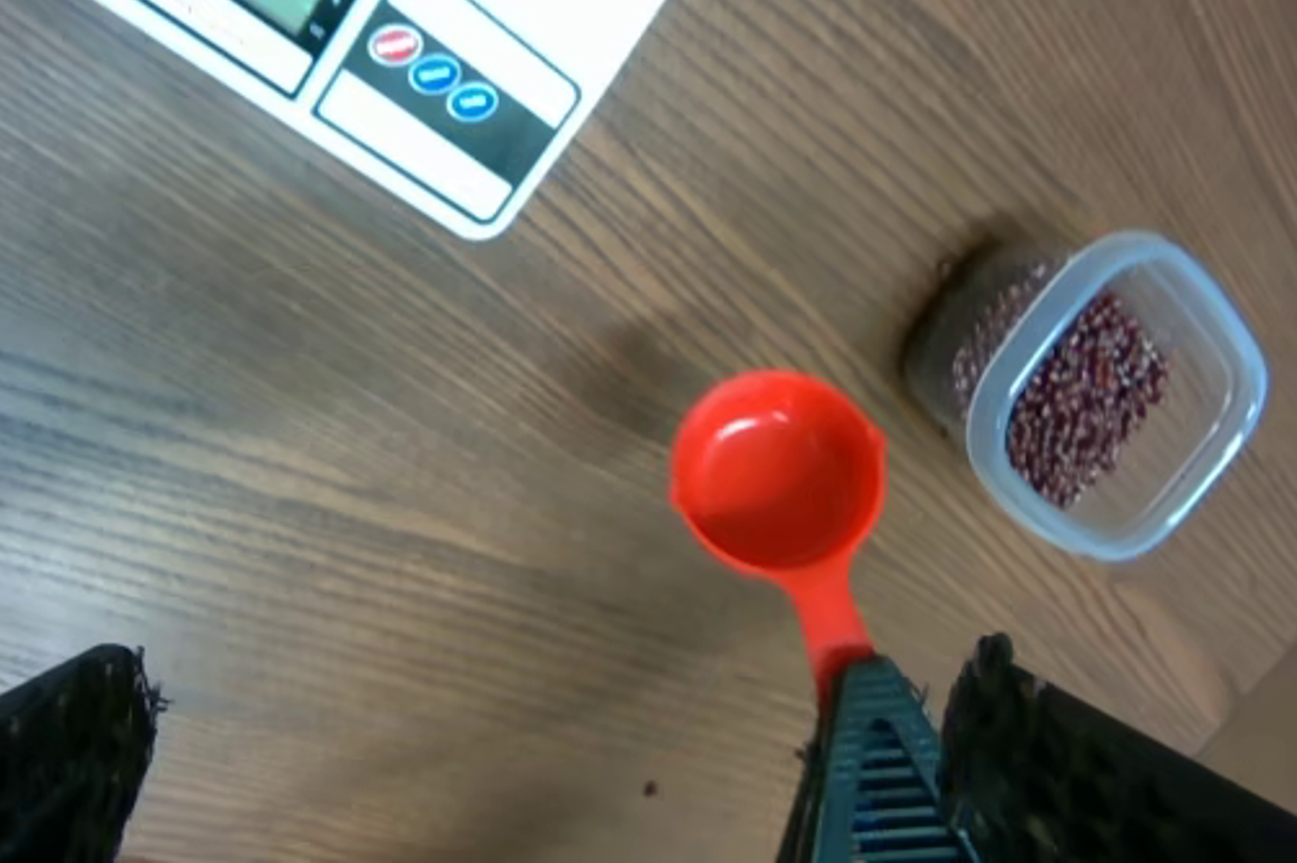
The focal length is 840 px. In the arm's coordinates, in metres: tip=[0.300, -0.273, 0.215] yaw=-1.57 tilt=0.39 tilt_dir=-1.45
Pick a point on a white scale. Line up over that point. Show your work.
White scale: at (430, 47)
Where the gripper would land: (311, 254)
Gap right in the picture ≈ 0.039 m
Gap up in the picture ≈ 0.065 m
Picture right, in the arm's axes = (cos(yaw), sin(yaw)) = (cos(-1.57), sin(-1.57)) = (0.001, -1.000)
Picture up, in the arm's axes = (-sin(yaw), cos(yaw)) = (1.000, 0.001)
Move = gap right * picture right + gap up * picture up = 0.039 * (0.001, -1.000) + 0.065 * (1.000, 0.001) = (0.065, -0.039) m
Goal = tip + move = (0.300, -0.273) + (0.065, -0.039) = (0.365, -0.312) m
Length of the move = sqrt(0.065^2 + (-0.039)^2) = 0.076 m
Lined up before the move (within 0.02 m)? 0.076 >= 0.02, so no
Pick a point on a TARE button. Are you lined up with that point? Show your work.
TARE button: at (474, 99)
Where the gripper would land: (311, 254)
Gap right in the picture ≈ 0.052 m
Gap up in the picture ≈ 0.050 m
Picture right, in the arm's axes = (cos(yaw), sin(yaw)) = (cos(-1.57), sin(-1.57)) = (0.001, -1.000)
Picture up, in the arm's axes = (-sin(yaw), cos(yaw)) = (1.000, 0.001)
Move = gap right * picture right + gap up * picture up = 0.052 * (0.001, -1.000) + 0.050 * (1.000, 0.001) = (0.050, -0.052) m
Goal = tip + move = (0.300, -0.273) + (0.050, -0.052) = (0.350, -0.325) m
Length of the move = sqrt(0.050^2 + (-0.052)^2) = 0.072 m
Lined up (within 0.02 m)? 0.072 >= 0.02, so no
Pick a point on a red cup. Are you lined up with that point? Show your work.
Red cup: at (778, 448)
Where the gripper would land: (311, 254)
Gap right in the picture ≈ 0.129 m
Gap up in the picture ≈ -0.053 m
Picture right, in the arm's axes = (cos(yaw), sin(yaw)) = (cos(-1.57), sin(-1.57)) = (0.001, -1.000)
Picture up, in the arm's axes = (-sin(yaw), cos(yaw)) = (1.000, 0.001)
Move = gap right * picture right + gap up * picture up = 0.129 * (0.001, -1.000) + (-0.053) * (1.000, 0.001) = (-0.053, -0.129) m
Goal = tip + move = (0.300, -0.273) + (-0.053, -0.129) = (0.247, -0.402) m
Length of the move = sqrt((-0.053)^2 + (-0.129)^2) = 0.139 m
Lined up (within 0.02 m)? 0.139 >= 0.02, so no
